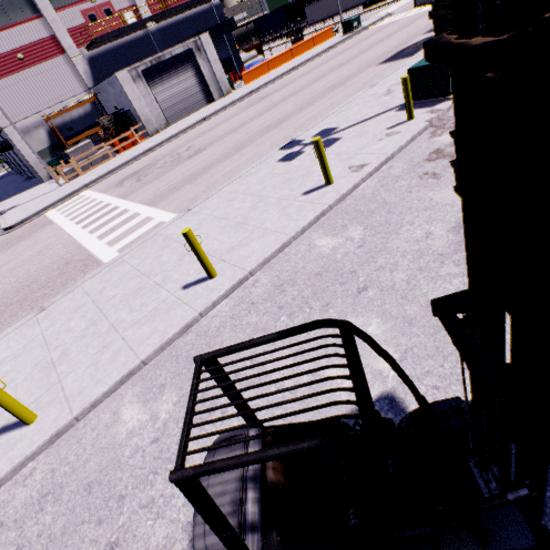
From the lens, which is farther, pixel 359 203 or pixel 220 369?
pixel 359 203

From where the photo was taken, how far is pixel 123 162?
24343 mm

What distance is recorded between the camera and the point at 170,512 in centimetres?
404

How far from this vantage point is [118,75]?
87.7ft

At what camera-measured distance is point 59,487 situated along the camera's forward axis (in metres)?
4.91

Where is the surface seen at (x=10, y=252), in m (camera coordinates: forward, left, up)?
(17.36, 12.84, 1.09)

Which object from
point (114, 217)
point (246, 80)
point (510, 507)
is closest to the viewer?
point (510, 507)

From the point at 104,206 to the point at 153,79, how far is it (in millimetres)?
16823

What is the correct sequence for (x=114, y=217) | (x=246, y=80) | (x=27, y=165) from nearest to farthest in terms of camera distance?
(x=114, y=217)
(x=246, y=80)
(x=27, y=165)

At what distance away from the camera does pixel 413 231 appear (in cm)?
648

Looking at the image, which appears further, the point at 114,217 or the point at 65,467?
the point at 114,217

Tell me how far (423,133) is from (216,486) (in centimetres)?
1000

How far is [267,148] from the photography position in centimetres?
1487

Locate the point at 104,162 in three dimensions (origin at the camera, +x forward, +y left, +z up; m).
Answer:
(27.56, 13.10, 8.66)

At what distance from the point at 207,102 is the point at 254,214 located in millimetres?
27029

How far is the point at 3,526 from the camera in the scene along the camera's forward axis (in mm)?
4747

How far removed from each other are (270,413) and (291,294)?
7.59 ft

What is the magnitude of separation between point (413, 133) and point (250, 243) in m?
5.52

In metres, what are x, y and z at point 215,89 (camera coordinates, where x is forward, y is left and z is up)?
(31.77, 5.24, 16.50)

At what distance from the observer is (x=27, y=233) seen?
63.5 feet

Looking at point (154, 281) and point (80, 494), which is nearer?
point (80, 494)

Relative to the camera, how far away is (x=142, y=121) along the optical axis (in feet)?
93.5

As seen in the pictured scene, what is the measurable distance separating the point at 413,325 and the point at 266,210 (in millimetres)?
5469
